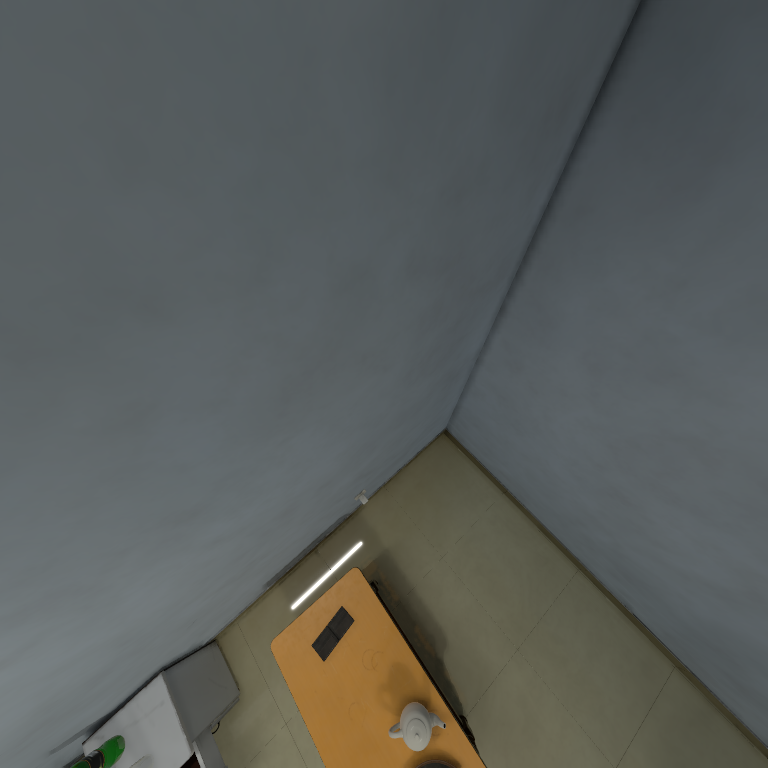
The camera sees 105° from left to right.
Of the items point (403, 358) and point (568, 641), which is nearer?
point (403, 358)

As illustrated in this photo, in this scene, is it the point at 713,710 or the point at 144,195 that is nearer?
the point at 144,195

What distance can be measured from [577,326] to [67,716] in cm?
212.5

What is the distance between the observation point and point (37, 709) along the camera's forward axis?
79.0cm

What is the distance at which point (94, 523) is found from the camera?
0.45m

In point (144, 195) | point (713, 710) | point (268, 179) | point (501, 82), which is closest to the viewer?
point (144, 195)

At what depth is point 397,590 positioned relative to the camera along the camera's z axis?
1.96 meters

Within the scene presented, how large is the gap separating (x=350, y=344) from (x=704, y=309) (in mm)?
773

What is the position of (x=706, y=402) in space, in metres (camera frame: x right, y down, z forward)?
(0.824, 0.047, 0.749)

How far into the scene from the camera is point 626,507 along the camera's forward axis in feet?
4.05

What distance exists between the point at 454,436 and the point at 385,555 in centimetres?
99.2

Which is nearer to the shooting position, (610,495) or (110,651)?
(110,651)

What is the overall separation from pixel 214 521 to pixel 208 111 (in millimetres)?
797

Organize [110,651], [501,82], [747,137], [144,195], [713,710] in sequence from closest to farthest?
[144,195] < [501,82] < [747,137] < [110,651] < [713,710]

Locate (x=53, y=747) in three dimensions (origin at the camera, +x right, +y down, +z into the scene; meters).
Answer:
(-1.285, 1.413, 1.139)

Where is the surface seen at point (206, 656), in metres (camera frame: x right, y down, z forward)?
(-1.040, 1.596, 1.717)

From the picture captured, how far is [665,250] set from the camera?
24.83 inches

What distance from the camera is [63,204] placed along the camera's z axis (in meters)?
0.21

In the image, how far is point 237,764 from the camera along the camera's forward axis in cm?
162.9

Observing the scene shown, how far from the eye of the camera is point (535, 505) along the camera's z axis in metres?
1.92

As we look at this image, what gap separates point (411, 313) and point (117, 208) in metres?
0.52

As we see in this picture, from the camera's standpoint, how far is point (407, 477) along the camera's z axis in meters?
2.29

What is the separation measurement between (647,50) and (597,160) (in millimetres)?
159
